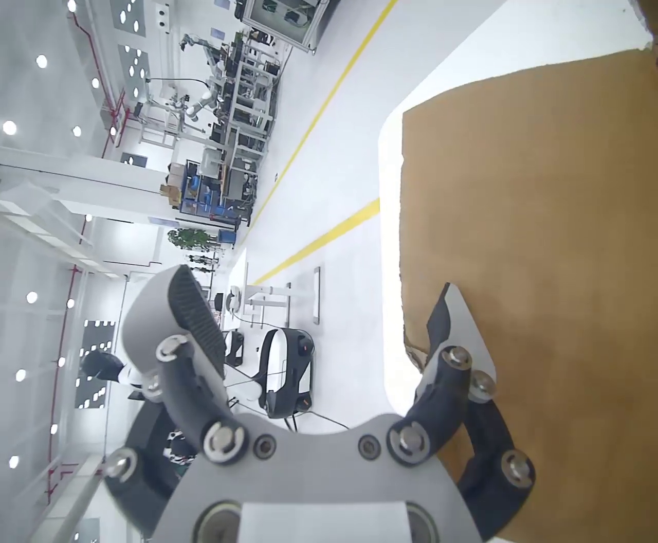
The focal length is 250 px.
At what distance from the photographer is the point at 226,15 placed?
4228 mm

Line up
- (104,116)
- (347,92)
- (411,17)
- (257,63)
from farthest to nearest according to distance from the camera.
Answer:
(104,116) → (257,63) → (347,92) → (411,17)

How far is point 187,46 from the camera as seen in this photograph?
4.358 m

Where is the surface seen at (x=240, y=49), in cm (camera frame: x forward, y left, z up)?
(400.7, 138.3, 387.2)

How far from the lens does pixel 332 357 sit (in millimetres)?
1775

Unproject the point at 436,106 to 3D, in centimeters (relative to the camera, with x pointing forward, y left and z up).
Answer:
(14.5, -7.0, 10.2)

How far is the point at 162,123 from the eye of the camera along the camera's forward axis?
4961mm

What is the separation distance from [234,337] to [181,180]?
3.598m

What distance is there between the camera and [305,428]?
6.506 ft

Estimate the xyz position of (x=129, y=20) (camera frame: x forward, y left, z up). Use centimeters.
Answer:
(463.0, 412.0, 545.9)

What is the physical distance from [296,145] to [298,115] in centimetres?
44.5

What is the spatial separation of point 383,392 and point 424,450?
1.388 meters

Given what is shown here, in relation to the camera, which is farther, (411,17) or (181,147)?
(181,147)

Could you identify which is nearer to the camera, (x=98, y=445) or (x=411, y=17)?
(x=411, y=17)

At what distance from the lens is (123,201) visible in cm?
536.4

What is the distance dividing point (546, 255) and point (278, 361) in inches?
75.74

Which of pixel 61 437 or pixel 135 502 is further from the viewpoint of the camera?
pixel 61 437

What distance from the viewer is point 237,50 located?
3997 mm

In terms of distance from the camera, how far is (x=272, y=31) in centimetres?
267.8

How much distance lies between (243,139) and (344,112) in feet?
11.345

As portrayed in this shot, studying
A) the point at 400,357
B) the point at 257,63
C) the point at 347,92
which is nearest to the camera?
the point at 400,357

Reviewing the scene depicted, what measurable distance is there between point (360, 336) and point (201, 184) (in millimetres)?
5263

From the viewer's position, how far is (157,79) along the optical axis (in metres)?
5.067
